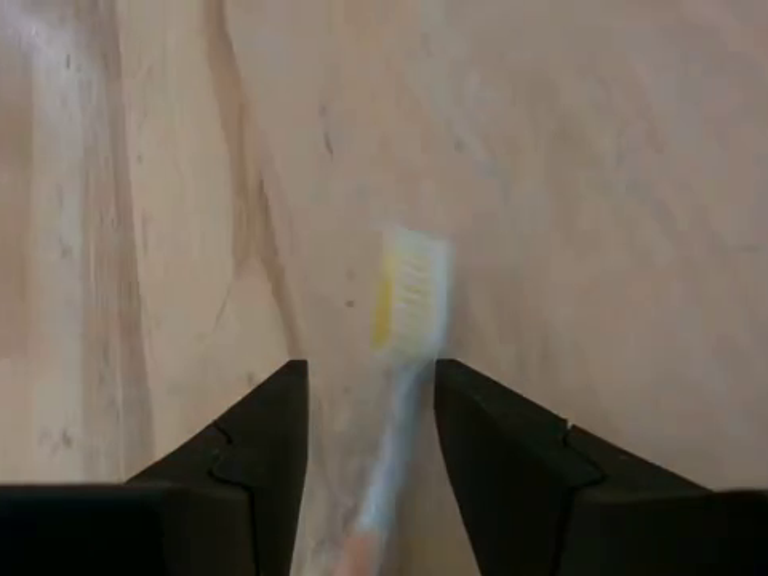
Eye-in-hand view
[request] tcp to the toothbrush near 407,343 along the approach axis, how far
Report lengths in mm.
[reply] 18 mm
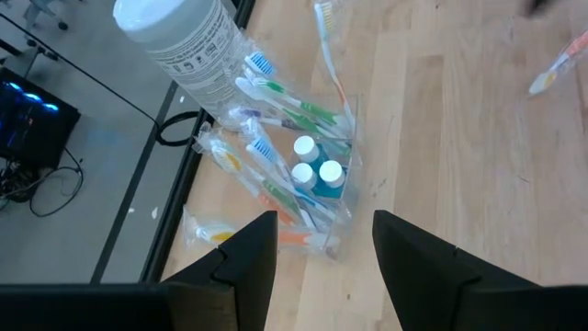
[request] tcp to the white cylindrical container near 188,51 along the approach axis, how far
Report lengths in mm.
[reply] 245 mm
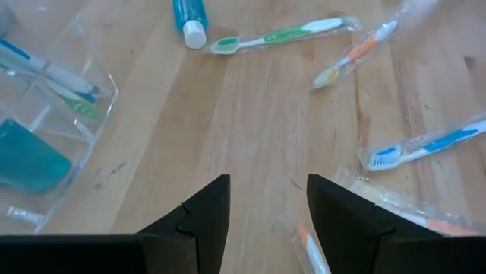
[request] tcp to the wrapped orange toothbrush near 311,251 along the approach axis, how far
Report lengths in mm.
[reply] 39 mm
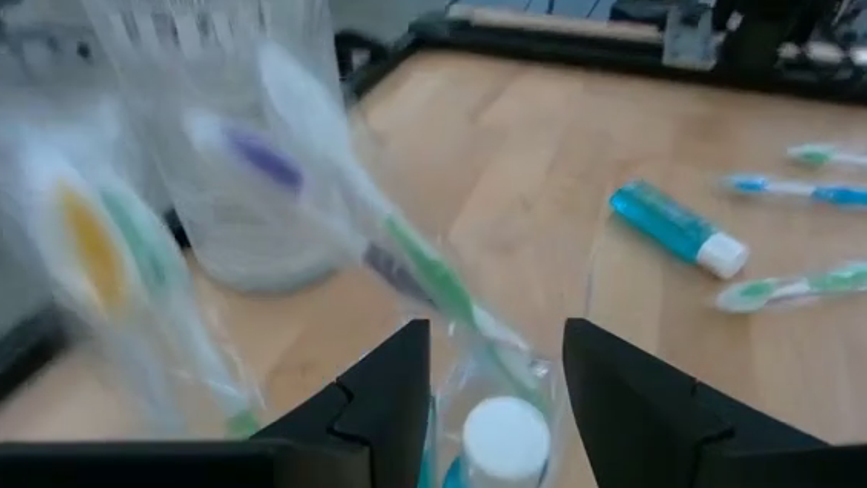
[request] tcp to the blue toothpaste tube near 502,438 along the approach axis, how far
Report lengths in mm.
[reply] 5 mm
